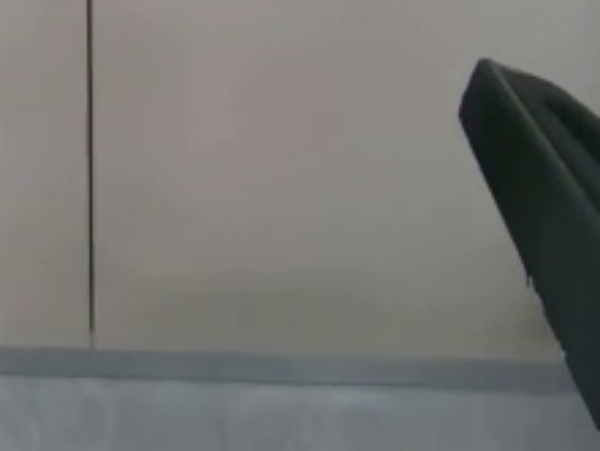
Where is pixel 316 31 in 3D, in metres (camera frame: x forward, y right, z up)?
(0.544, 0.009, 0.116)

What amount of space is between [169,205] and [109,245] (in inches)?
2.30

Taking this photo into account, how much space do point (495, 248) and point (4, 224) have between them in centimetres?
35.5

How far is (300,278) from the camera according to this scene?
2.288ft

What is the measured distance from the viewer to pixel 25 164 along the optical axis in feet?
1.913

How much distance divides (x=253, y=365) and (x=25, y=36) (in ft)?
1.369

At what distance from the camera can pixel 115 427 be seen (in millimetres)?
803

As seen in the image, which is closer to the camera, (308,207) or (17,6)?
(17,6)

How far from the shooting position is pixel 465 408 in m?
0.882

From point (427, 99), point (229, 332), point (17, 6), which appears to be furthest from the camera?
point (229, 332)

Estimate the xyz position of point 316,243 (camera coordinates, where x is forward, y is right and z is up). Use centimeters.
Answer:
(67.3, 0.9, -1.2)

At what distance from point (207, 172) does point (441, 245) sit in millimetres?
185

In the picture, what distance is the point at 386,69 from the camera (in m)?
0.572

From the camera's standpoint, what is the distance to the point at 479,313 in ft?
2.452

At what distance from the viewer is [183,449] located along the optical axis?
2.641 feet

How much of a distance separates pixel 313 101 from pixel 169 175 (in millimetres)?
109

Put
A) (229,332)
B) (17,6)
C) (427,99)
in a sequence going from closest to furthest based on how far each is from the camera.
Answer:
(17,6) < (427,99) < (229,332)

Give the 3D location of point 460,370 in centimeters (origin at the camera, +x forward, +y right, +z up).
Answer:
(87.8, 13.7, -12.8)

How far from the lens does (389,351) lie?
2.519 feet

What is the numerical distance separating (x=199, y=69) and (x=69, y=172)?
120mm

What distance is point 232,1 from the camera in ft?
1.704

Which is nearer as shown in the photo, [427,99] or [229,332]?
[427,99]
